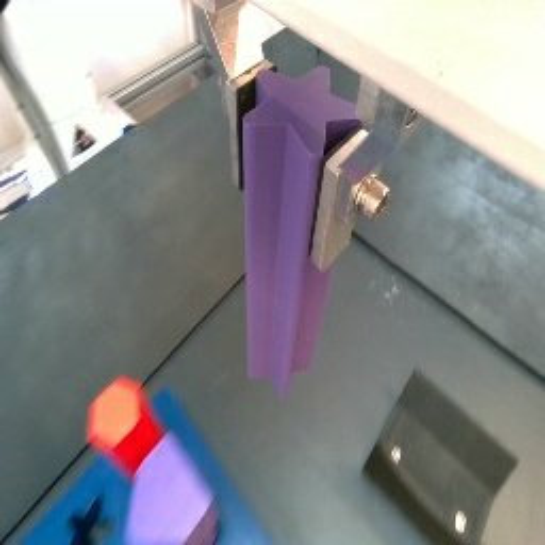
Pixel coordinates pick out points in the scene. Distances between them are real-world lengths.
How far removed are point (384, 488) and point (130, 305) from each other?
1.104ft

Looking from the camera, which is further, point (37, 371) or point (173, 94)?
point (173, 94)

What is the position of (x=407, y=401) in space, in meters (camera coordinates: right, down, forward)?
(0.172, 0.115, 0.402)

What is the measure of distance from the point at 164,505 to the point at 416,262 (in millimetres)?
418

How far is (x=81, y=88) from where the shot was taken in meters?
0.468

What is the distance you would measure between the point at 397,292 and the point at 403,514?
229mm

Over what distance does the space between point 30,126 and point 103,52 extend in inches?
18.62

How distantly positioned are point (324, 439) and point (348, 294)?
0.168 metres

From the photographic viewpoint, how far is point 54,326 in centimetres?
36.9

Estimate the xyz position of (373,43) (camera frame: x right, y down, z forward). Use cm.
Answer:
(2.5, -4.0, 7.5)

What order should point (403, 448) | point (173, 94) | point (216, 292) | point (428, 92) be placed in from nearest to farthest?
1. point (428, 92)
2. point (403, 448)
3. point (216, 292)
4. point (173, 94)

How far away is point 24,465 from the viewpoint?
35.4 centimetres

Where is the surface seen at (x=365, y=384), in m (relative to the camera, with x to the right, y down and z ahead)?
(0.128, 0.106, 0.429)

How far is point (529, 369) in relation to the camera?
43.1cm

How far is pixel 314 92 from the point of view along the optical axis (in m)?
0.132

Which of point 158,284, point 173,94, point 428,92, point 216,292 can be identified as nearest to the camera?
point 428,92

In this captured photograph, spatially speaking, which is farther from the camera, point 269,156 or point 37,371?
point 37,371

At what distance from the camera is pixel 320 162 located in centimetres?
11.6

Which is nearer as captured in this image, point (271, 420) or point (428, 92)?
point (428, 92)

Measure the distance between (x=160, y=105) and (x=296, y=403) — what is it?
72.9 centimetres

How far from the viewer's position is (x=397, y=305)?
0.487m

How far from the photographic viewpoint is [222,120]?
485 millimetres

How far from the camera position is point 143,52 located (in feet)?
2.921
